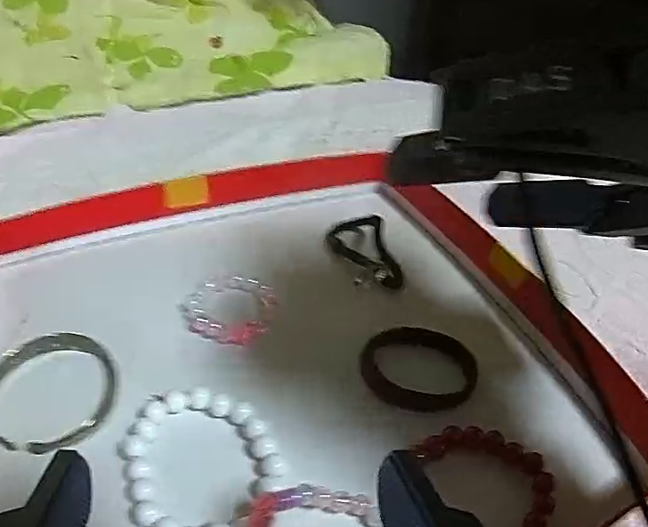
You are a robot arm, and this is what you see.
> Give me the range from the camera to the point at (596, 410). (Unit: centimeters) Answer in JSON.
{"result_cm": 22.4}
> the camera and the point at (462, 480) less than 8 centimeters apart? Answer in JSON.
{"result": false}
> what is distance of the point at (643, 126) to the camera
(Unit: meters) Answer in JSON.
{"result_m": 0.107}
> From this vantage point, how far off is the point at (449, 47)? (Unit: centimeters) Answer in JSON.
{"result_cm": 105.8}
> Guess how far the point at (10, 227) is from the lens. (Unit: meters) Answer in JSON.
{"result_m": 0.276}
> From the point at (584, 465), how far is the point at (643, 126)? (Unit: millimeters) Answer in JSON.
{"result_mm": 153}
